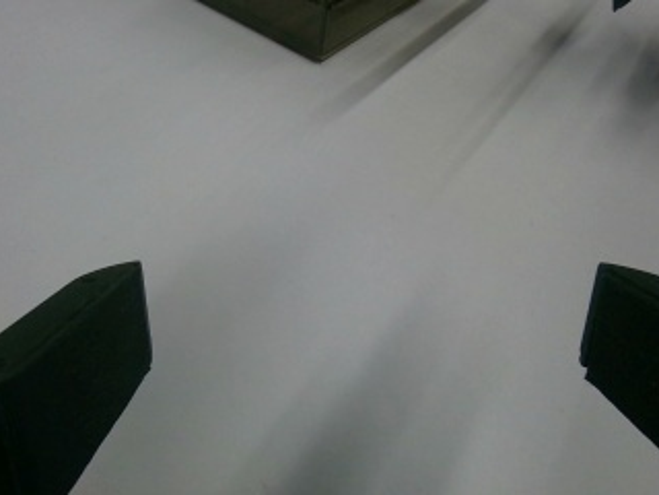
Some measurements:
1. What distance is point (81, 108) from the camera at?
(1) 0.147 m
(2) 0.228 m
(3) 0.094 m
2
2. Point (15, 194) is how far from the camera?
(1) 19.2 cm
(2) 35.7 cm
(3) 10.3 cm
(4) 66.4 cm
1
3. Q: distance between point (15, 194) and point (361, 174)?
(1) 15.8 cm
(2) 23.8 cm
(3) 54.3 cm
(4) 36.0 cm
1
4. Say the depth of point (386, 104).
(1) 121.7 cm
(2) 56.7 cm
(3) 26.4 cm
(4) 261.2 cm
3
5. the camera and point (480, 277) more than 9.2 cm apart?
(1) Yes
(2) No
1
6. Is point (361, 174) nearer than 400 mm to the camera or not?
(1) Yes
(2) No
1
